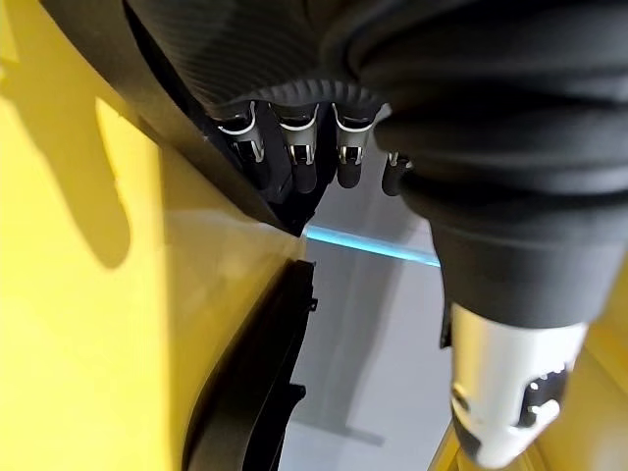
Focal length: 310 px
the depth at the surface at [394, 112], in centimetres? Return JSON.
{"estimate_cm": 6.0}

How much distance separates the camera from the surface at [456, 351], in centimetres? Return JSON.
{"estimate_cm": 7.5}

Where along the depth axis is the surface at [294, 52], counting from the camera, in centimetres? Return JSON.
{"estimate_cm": 6.3}

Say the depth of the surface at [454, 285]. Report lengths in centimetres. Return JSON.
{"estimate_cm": 6.6}

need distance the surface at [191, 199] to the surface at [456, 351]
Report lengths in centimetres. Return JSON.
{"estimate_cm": 12.7}

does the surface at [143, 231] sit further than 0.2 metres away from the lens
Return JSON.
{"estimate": false}

